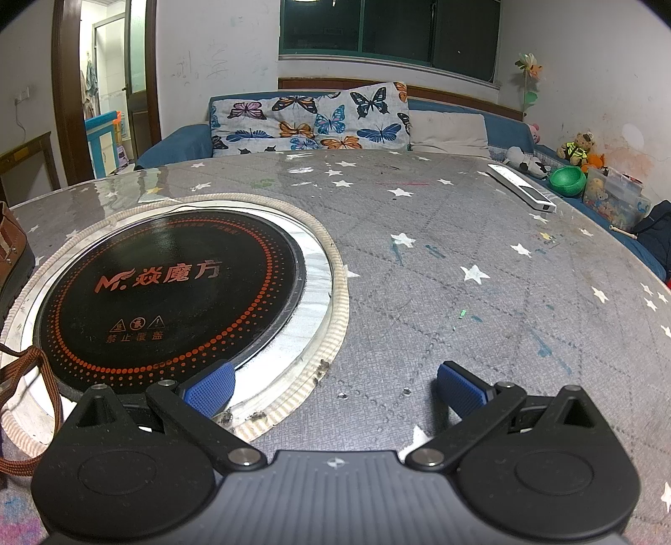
**What's the distance to the spot at <414, 92> from the camera position? (Unit: metres)**
2.05 m.

**What's the distance to the spot at <300, 245> from the camera position? (Unit: metres)**
0.26 m.

**What's the distance to the spot at <435, 374> from the camera position? (Unit: metres)**
0.16 m.

**What's the distance to the spot at <344, 155> from the camera position? (Unit: metres)**
0.48 m.

